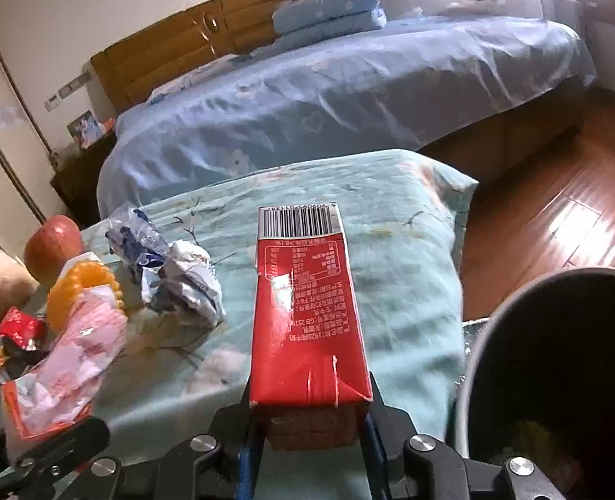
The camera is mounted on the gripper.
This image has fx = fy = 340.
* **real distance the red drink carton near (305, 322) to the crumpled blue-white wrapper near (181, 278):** 12.4 cm
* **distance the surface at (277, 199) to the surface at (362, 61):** 45.4 cm
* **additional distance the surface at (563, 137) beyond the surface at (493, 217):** 21.8 cm
